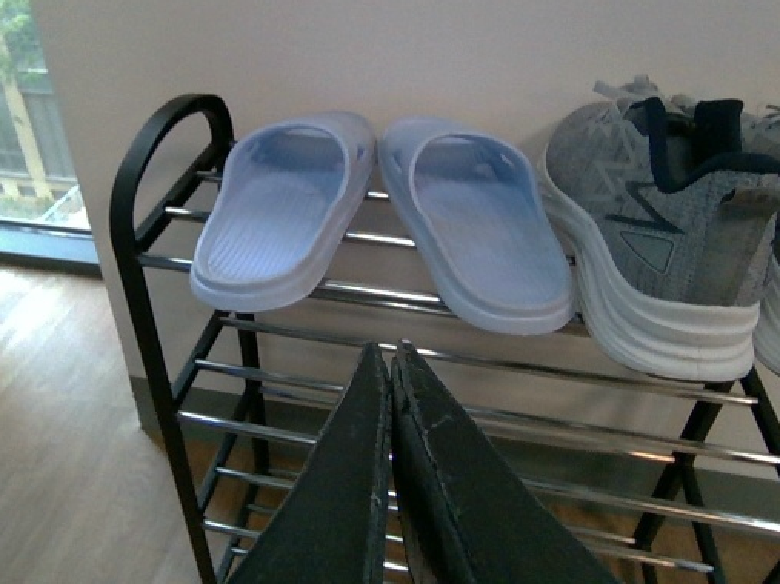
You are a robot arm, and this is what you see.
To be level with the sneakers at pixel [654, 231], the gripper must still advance 18.1cm.
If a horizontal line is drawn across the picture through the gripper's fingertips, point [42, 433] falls below it.
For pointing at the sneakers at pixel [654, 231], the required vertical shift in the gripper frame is down.
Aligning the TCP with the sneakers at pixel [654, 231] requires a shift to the right.
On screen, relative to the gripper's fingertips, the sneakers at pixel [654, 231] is higher.
